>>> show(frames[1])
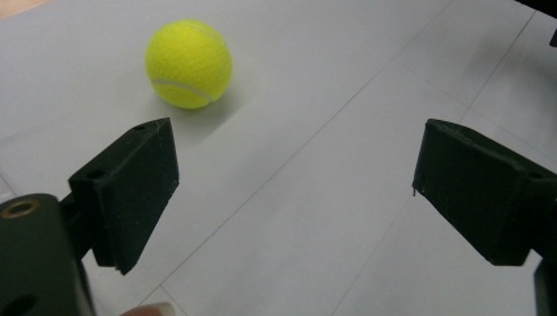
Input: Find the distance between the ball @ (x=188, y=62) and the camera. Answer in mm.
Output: ~198 mm.
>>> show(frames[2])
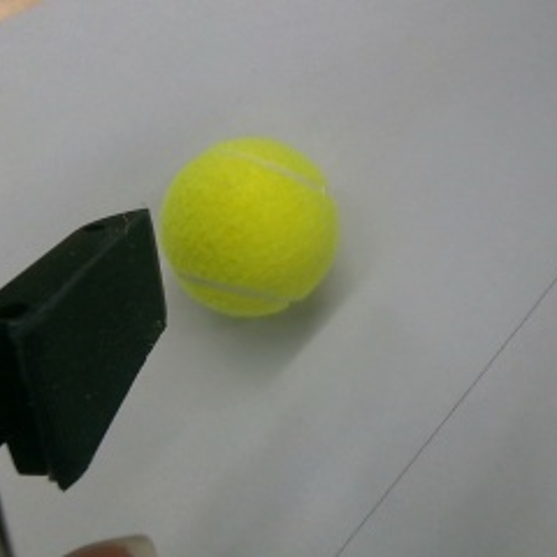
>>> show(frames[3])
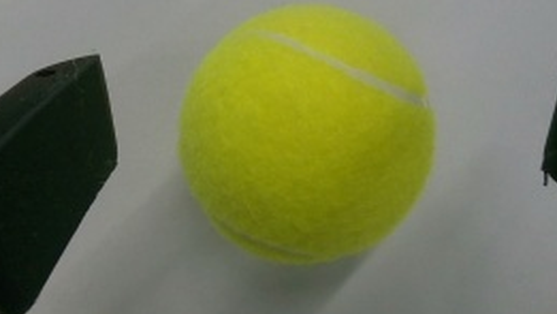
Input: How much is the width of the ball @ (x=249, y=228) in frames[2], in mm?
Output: ~61 mm.
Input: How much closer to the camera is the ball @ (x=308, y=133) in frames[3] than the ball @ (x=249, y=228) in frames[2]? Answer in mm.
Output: 70 mm.
